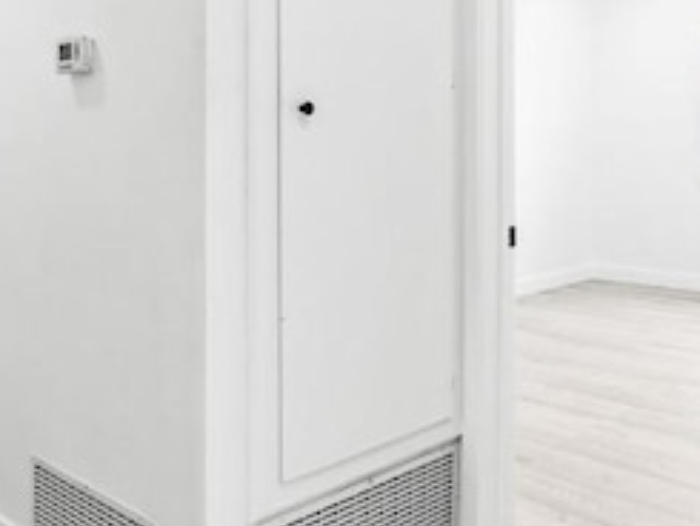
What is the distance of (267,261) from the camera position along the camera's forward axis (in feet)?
6.64

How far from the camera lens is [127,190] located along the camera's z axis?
2.18 meters

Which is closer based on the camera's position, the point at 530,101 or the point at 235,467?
the point at 235,467

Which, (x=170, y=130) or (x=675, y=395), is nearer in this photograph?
(x=170, y=130)

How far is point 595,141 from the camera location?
7267mm

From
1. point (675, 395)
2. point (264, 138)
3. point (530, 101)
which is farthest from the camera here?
point (530, 101)

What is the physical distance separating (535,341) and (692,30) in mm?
3095

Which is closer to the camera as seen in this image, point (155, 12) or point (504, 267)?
point (155, 12)

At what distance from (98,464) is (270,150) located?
0.93 m

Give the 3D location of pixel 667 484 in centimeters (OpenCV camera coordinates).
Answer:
(112, 77, 304)

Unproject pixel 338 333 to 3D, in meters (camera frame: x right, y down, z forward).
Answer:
(-0.01, 0.16, 2.18)

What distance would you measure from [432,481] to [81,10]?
1546 mm

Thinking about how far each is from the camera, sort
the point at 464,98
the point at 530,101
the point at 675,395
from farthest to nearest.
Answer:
1. the point at 530,101
2. the point at 675,395
3. the point at 464,98

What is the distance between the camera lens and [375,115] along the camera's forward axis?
2.18 metres

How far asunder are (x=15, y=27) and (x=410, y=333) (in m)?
1.40

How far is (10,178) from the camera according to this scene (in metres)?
2.67

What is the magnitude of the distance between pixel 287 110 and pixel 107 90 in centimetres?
49

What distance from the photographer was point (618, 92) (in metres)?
7.07

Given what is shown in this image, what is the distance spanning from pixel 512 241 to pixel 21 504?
1.55 m

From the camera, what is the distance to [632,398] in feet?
13.2

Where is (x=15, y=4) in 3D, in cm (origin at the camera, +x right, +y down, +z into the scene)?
(-92, -74, 257)

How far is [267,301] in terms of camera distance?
2035mm

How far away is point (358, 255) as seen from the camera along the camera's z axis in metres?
2.20
